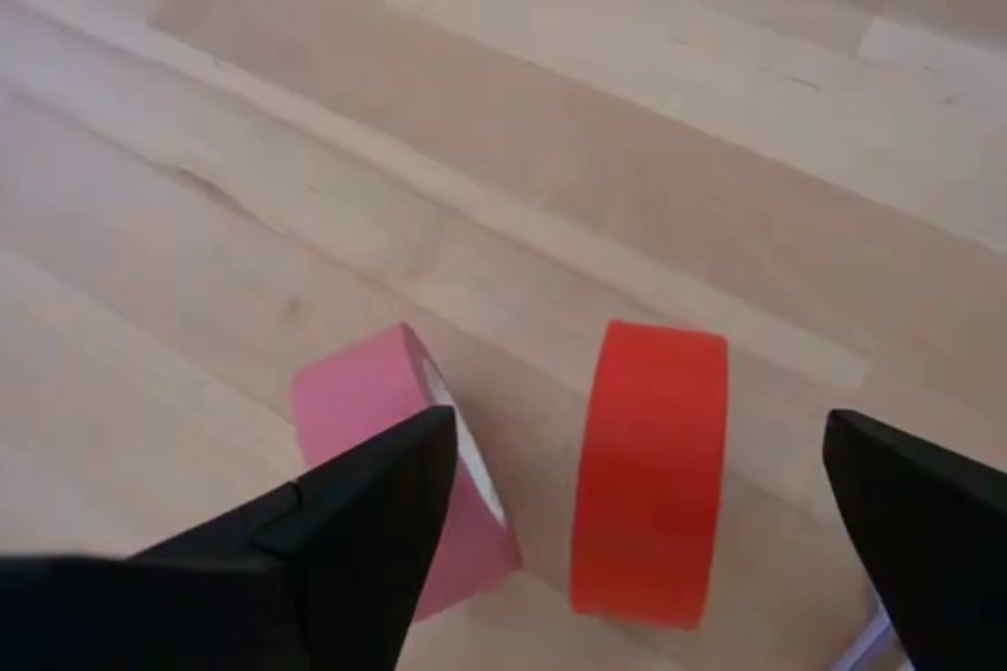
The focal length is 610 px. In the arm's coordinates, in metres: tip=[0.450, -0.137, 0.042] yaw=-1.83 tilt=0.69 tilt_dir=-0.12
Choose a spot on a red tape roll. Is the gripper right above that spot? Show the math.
Red tape roll: at (648, 465)
Where the gripper would land: (649, 440)
Error right in the image ≈ -0.001 m
Error up in the image ≈ -0.005 m
Image right, in the arm's axes = (cos(yaw), sin(yaw)) = (cos(-1.83), sin(-1.83)) = (-0.256, -0.967)
Image up, in the arm's axes = (-sin(yaw), cos(yaw)) = (0.967, -0.256)
Move = error right × image right + error up × image up = -0.001 × (-0.256, -0.967) + (-0.005) × (0.967, -0.256) = (-0.005, 0.002) m
New position = tip + move = (0.450, -0.137) + (-0.005, 0.002) = (0.445, -0.135) m
Length of the move = √((-0.005)² + 0.002²) = 0.005 m
Lined up (within 0.02 m)? 0.005 < 0.02, so yes
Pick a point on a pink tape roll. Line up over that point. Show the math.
Pink tape roll: at (358, 394)
Where the gripper would land: (649, 440)
Error right in the image ≈ -0.054 m
Error up in the image ≈ 0.008 m
Image right, in the arm's axes = (cos(yaw), sin(yaw)) = (cos(-1.83), sin(-1.83)) = (-0.256, -0.967)
Image up, in the arm's axes = (-sin(yaw), cos(yaw)) = (0.967, -0.256)
Move = error right × image right + error up × image up = -0.054 × (-0.256, -0.967) + 0.008 × (0.967, -0.256) = (0.022, 0.050) m
New position = tip + move = (0.450, -0.137) + (0.022, 0.050) = (0.472, -0.087) m
Length of the move = √(0.022² + 0.050²) = 0.055 m
Lined up to begin with (within 0.02 m)? 0.055 ≥ 0.02, so no
